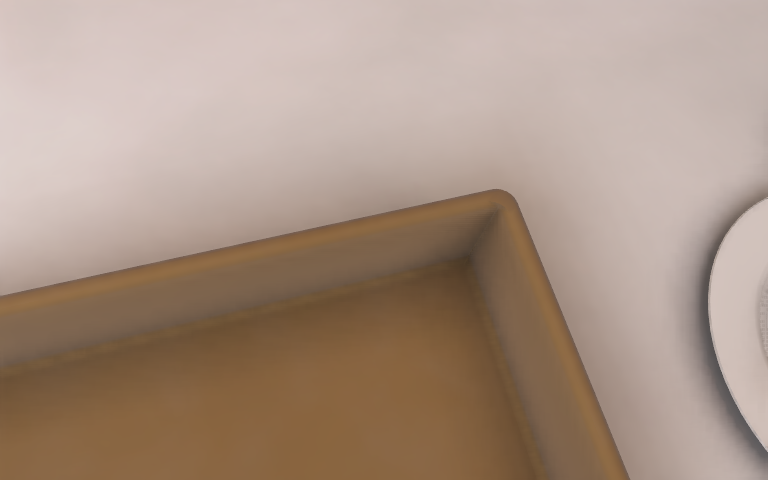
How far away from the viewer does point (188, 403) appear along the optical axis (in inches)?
11.27

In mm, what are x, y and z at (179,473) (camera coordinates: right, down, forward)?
(-100, 115, 273)

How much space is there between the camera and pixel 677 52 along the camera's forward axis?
1.419ft

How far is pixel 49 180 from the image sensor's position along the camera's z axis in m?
0.346

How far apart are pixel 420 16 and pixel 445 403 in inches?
11.32

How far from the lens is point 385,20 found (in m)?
0.420

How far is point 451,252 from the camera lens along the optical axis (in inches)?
12.38

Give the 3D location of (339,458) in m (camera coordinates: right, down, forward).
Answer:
(-0.023, 0.111, 0.282)

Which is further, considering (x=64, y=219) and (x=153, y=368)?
(x=64, y=219)

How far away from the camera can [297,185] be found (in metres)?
0.360

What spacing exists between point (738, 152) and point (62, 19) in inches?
19.35

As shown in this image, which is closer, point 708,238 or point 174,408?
point 174,408

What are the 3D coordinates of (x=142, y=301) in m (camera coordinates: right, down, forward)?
(-0.111, 0.028, 0.255)

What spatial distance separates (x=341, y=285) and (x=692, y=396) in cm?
21.6

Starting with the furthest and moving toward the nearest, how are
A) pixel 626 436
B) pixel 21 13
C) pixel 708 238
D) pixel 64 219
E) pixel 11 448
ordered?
pixel 21 13 → pixel 708 238 → pixel 64 219 → pixel 626 436 → pixel 11 448

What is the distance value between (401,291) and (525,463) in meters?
0.111

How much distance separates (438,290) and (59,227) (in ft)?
0.754

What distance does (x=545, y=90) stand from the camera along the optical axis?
1.335ft

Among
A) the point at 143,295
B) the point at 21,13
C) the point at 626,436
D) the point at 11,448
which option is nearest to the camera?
the point at 143,295

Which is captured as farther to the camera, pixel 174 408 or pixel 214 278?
pixel 174 408

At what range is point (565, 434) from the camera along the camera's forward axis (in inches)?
9.95

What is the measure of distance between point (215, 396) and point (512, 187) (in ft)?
0.738

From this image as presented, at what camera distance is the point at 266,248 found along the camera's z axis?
0.248 metres
